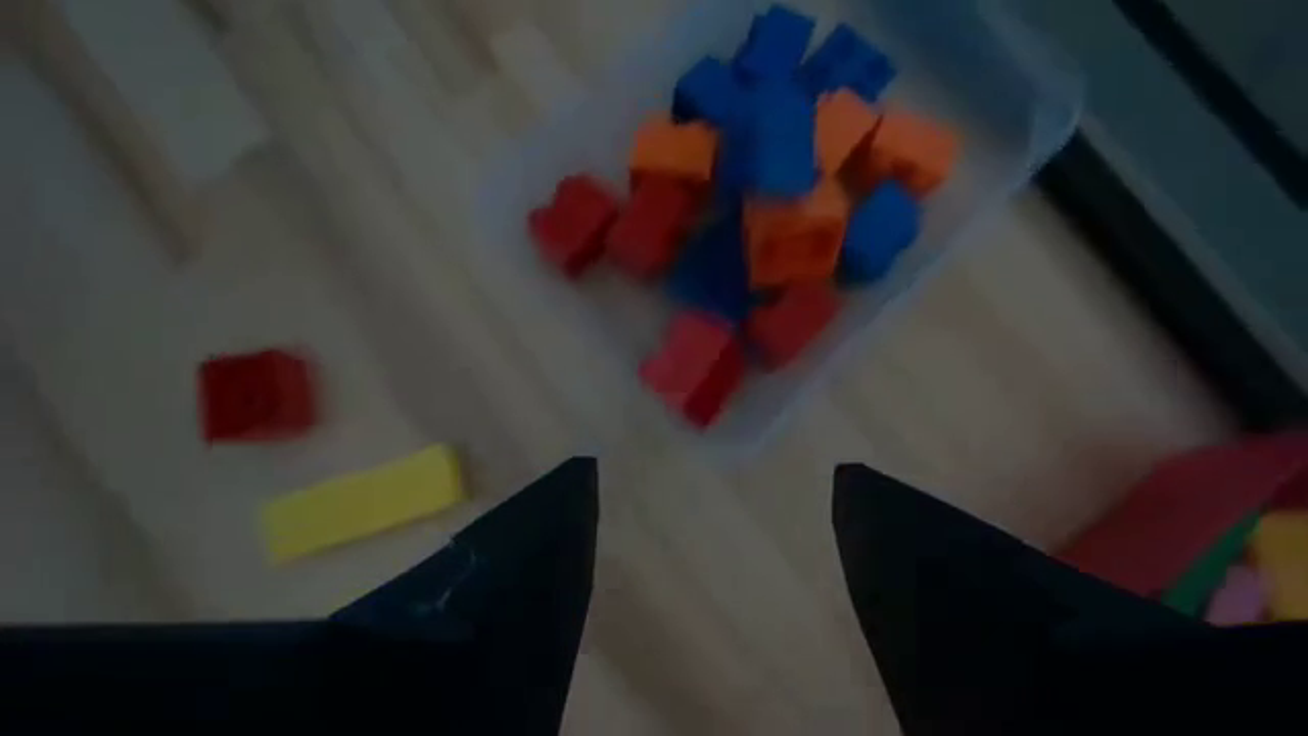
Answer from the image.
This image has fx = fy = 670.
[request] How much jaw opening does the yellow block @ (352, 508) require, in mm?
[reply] roughly 24 millimeters
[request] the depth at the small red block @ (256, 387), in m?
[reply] roughly 0.25 meters
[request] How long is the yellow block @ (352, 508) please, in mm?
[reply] roughly 75 millimeters
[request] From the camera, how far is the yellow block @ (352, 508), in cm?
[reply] roughly 25 centimeters
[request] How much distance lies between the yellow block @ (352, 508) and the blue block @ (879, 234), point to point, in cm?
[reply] roughly 22 centimeters
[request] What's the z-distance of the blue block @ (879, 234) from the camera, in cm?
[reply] roughly 25 centimeters
